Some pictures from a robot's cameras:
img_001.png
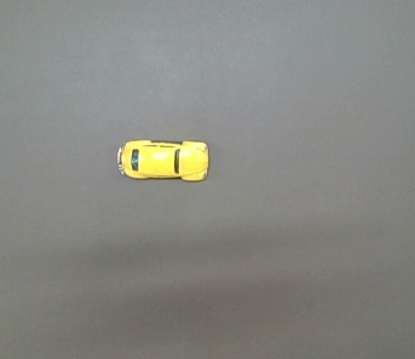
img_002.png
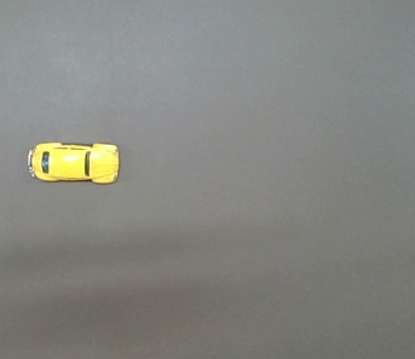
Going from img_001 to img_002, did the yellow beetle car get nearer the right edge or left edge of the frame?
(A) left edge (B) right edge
A

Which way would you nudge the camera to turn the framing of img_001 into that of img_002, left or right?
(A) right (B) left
A

